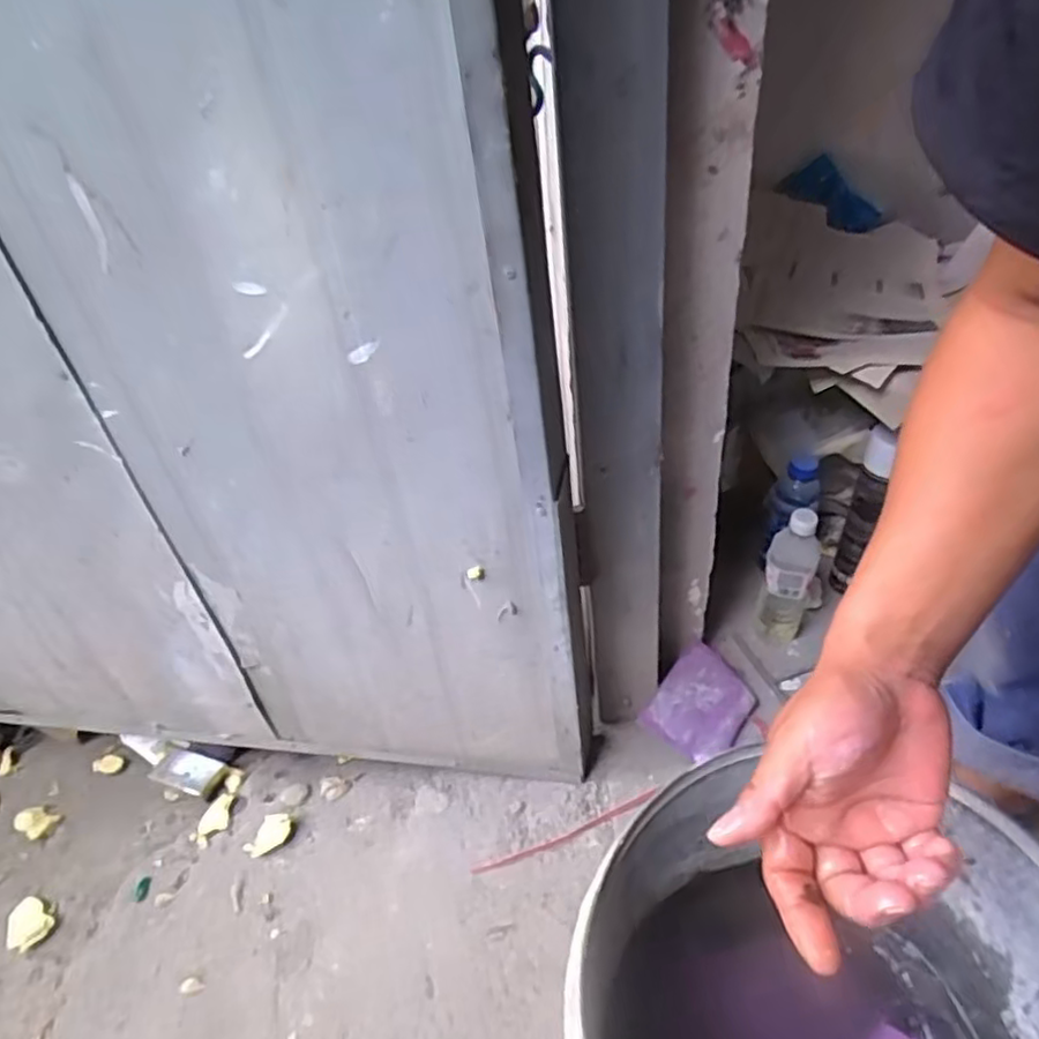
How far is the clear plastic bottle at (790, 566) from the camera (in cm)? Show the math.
Edge pixels: (808, 507), (770, 638)
Actual size ~ 18.4 cm
Apparent size = sqrt((808 - 770)**2 + (638 - 507)**2) = 136 px
Focal length ~ 740 px
Depth = focal length * actual size / apparent size = 740 * 18.4 / 136 = 100.1 cm
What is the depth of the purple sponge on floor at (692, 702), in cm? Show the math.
Edge pixels: (730, 666), (667, 740)
Actual size ~ 12.6 cm
Apparent size = sqrt((730 - 667)**2 + (740 - 666)**2) = 97 px
Depth = focal length * actual size / apparent size = 740 * 12.6 / 97 = 96.1 cm
